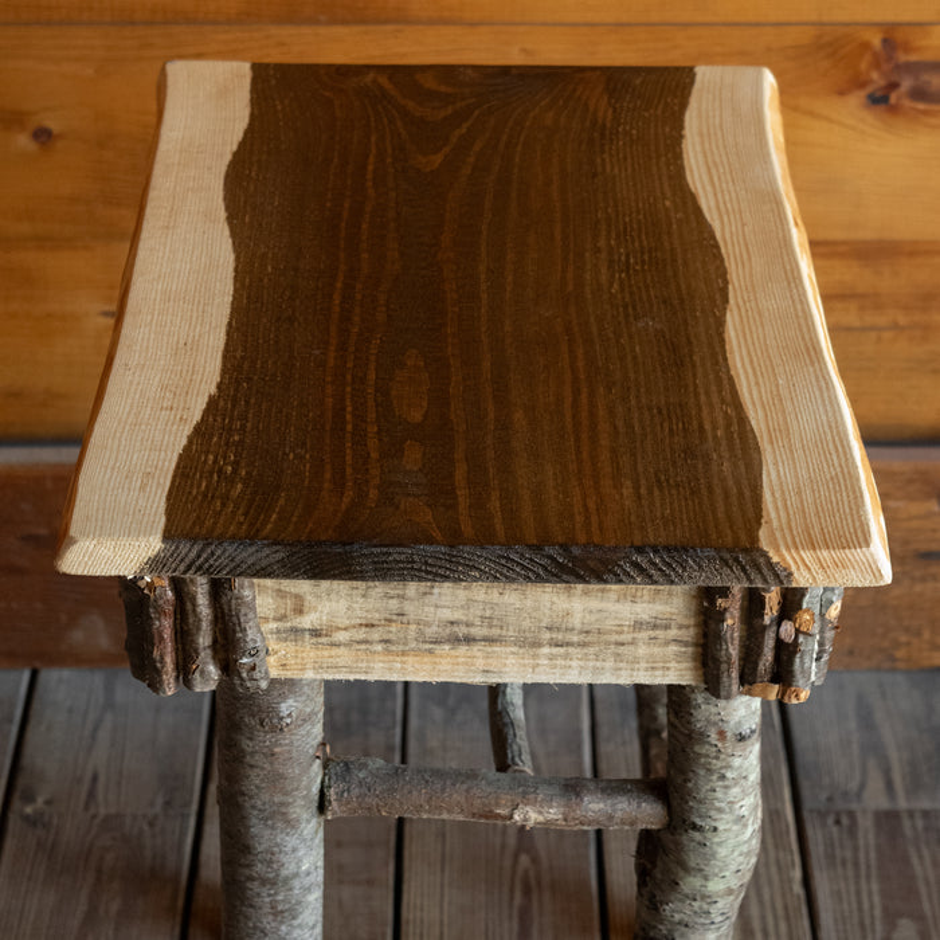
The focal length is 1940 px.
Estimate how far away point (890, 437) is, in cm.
127.2
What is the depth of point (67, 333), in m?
1.229
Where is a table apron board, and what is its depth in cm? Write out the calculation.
Pixel: (481, 633)
Opposite edges: (263, 629), (743, 625)
Apparent span = √((743 - 263)² + (629 - 625)²) = 480 px
Actual span ≈ 21.0 cm
Depth = focal length × actual span / apparent span = 1940 × 21.0 / 480 = 84.9 cm
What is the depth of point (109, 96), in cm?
114.5
